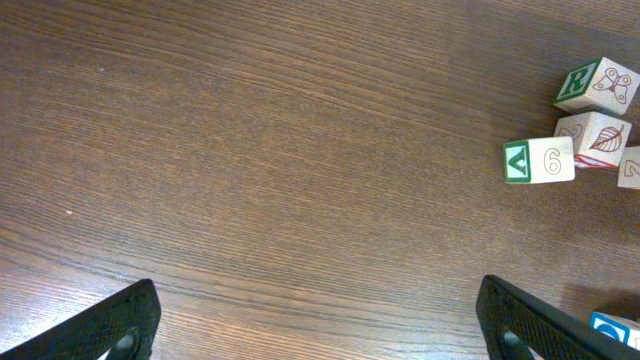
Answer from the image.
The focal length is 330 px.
Laterally, the cube @ (x=598, y=88) lies away from the gripper tips by 18.9 centimetres right.
In the plane perpendicular to the gripper's axis, the tool must move to align with the bee block @ (x=598, y=133) by 18.9 centimetres right and 0.5 centimetres up.
The axial distance from the jaws to the bee block @ (x=598, y=133) is 14.0 centimetres.
To aim directly at the cube @ (x=598, y=88), the end effector must shift, in its own camera frame, up.
The forward offset of the cube @ (x=598, y=88) from the gripper's fingertips along the tool axis is 15.4 centimetres.
